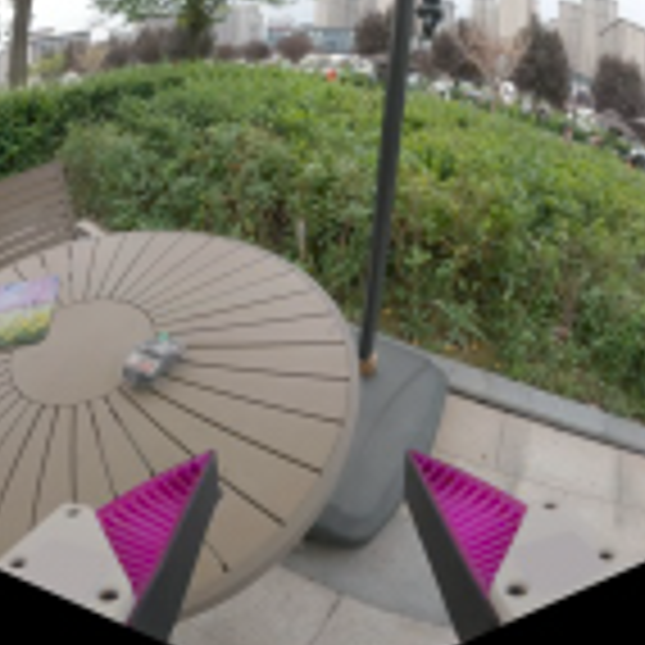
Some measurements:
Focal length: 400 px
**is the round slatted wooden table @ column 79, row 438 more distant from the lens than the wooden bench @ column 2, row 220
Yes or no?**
No

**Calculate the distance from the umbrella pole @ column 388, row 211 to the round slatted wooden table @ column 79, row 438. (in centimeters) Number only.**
95.1

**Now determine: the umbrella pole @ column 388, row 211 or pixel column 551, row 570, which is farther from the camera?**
umbrella pole @ column 388, row 211

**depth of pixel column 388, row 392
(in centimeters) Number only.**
153.6

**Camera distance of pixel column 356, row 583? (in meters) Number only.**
1.052

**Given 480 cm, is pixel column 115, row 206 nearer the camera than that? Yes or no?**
Yes

